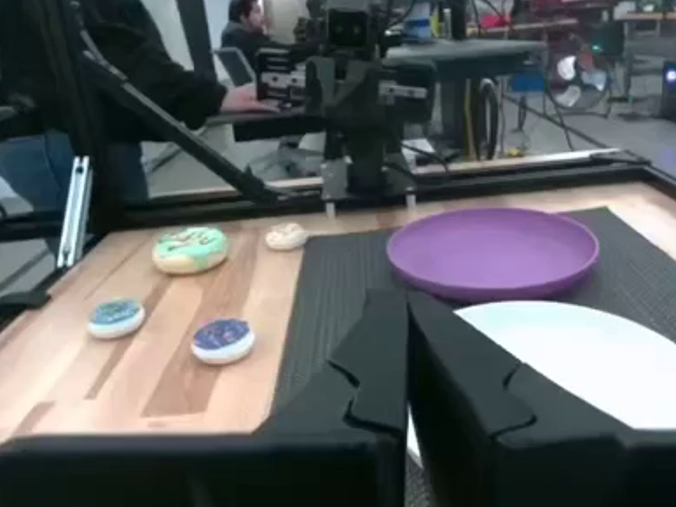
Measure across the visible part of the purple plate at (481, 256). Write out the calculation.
Actual size ~ 19.2 cm
Edge pixels: (388, 255), (598, 255)
Size in the image = 598 - 388 = 210 px
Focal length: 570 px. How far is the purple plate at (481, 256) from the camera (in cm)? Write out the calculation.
Distance = focal length * actual size / size in the image = 570 * 19.2 / 210 = 52.1 cm
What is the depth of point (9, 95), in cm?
81.3
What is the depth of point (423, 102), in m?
0.59
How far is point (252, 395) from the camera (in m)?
0.40
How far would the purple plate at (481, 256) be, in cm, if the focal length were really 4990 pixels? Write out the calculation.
Distance = focal length * actual size / size in the image = 4990 * 19.2 / 210 = 456.2 cm
